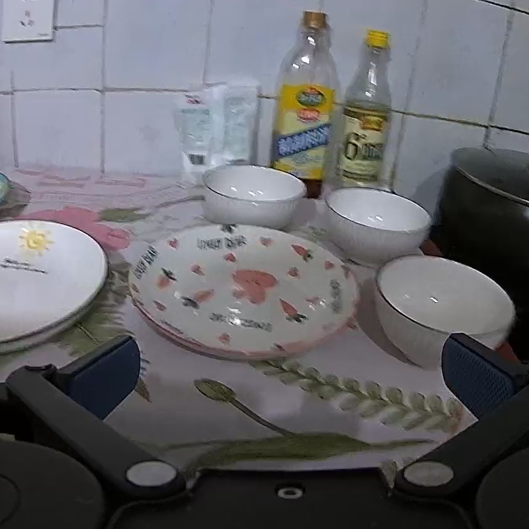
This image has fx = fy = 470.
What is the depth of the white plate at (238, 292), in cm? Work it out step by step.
Real size ≈ 19.5 cm
Opposite edges: (132, 274), (355, 309)
Size in pixels = √((355 - 132)² + (309 - 274)²) = 226 px
Depth = focal length × real size / size in pixels = 470 × 19.5 / 226 = 40.6 cm
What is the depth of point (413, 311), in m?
0.409
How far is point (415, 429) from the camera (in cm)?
32.0
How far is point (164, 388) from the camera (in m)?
0.319
